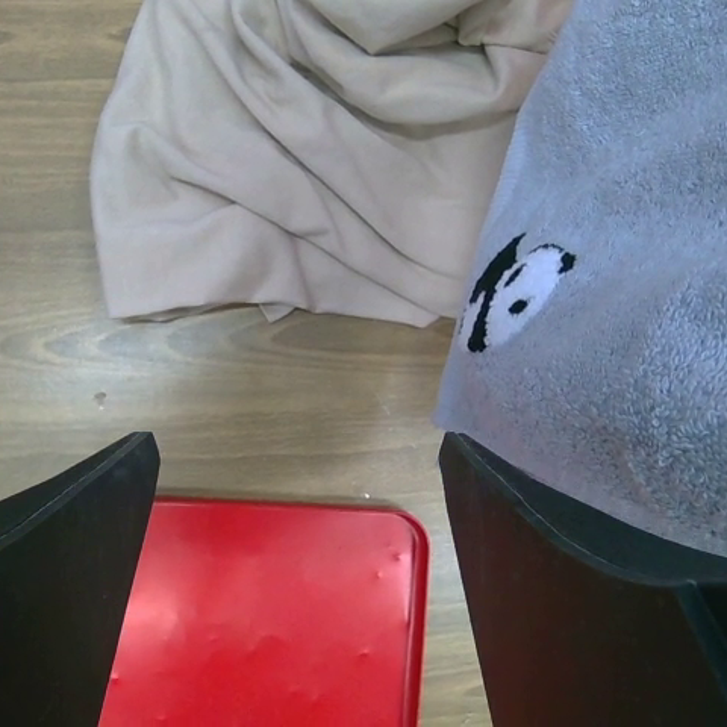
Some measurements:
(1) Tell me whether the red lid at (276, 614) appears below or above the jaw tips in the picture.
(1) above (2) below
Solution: (2) below
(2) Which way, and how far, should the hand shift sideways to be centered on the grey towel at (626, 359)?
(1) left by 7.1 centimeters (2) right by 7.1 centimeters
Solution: (2) right by 7.1 centimeters
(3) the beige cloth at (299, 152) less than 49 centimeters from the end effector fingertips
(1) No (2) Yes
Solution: (2) Yes
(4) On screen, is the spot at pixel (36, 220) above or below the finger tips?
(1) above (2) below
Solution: (1) above
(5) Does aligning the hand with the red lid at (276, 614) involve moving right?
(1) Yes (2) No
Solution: (2) No
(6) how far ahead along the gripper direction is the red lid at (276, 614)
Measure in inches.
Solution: 1.0 inches
